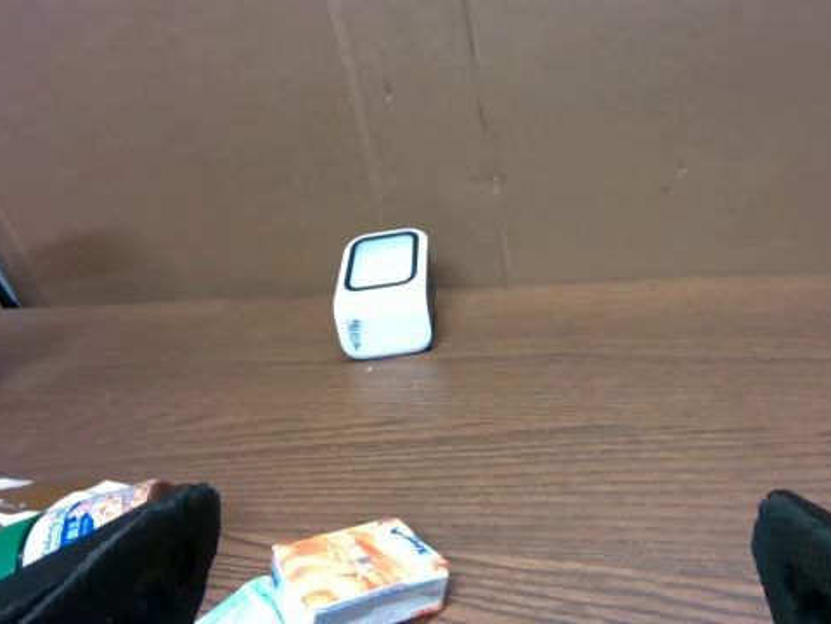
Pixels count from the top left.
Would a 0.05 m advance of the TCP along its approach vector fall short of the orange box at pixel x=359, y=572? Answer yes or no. yes
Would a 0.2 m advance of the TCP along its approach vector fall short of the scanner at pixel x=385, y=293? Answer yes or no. yes
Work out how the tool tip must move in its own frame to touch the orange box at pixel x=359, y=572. The fingertips will meet the orange box at pixel x=359, y=572 after a gripper-frame move of 62 mm left, 152 mm down and 117 mm forward.
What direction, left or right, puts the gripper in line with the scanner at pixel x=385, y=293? In the photo, the scanner at pixel x=385, y=293 is found to the left of the gripper.
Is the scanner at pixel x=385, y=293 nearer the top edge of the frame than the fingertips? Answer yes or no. Yes.
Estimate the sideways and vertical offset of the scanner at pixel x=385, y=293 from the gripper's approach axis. To center the scanner at pixel x=385, y=293 on the tool axis, the gripper moves 98 mm left and 131 mm down.
